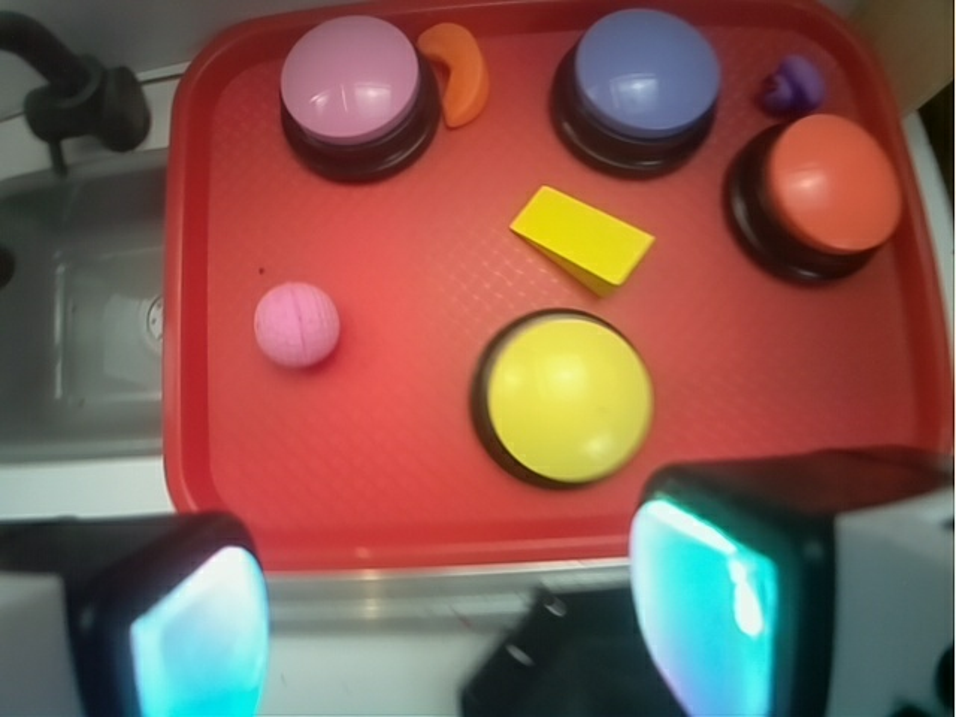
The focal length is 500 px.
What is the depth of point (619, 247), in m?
0.266
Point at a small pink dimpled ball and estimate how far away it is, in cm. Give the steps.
Location: (296, 317)
Edges: (297, 283), (297, 366)
Span in the image = 366 - 283 = 83 px
Actual span ≈ 4.4 cm
Distance = focal length × actual span / span in the image = 500 × 4.4 / 83 = 26.5 cm
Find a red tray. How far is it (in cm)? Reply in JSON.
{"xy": [353, 463], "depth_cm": 27.7}
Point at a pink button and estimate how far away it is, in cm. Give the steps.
Location: (350, 73)
Edges: (281, 80), (417, 80)
Span in the image = 417 - 281 = 136 px
Actual span ≈ 7.7 cm
Distance = focal length × actual span / span in the image = 500 × 7.7 / 136 = 28.3 cm
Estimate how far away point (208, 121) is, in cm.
30.2
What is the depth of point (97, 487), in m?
0.289
